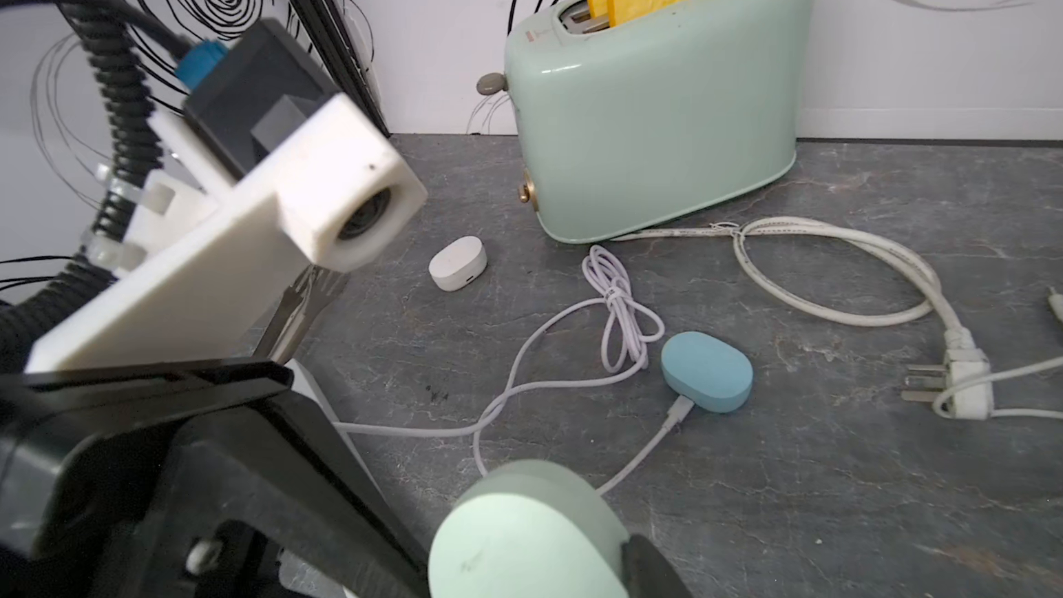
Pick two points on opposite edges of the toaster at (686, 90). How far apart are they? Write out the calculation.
Actual size ~ 22.0 cm
Edges: (519, 138), (803, 58)
Apparent size = sqrt((803 - 519)**2 + (138 - 58)**2) = 295 px
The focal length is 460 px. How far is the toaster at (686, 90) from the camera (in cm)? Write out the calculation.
Depth = focal length * actual size / apparent size = 460 * 22.0 / 295 = 34.3 cm
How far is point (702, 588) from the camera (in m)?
0.266
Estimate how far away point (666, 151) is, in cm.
36.5
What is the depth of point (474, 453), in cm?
33.2
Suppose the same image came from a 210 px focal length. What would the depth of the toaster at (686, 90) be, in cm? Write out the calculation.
Depth = focal length * actual size / apparent size = 210 * 22.0 / 295 = 15.7 cm
